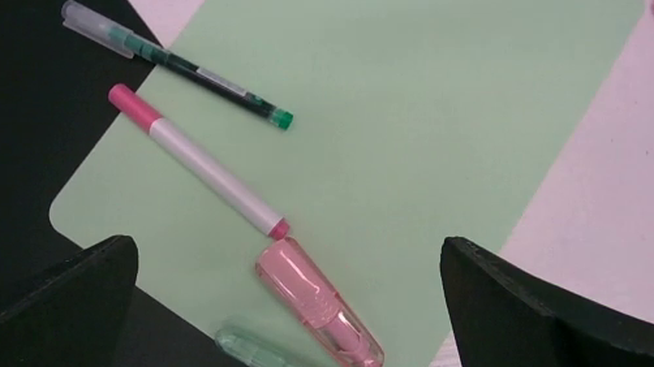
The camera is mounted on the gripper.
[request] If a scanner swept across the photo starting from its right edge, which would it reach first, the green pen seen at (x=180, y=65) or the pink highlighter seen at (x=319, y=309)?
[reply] the pink highlighter
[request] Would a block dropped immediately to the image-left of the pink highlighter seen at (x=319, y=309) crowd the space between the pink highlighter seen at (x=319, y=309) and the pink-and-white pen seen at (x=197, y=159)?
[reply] yes
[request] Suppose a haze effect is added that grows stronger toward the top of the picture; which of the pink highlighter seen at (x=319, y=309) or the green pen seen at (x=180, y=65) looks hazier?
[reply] the green pen
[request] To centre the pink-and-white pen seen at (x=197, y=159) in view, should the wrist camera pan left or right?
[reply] left
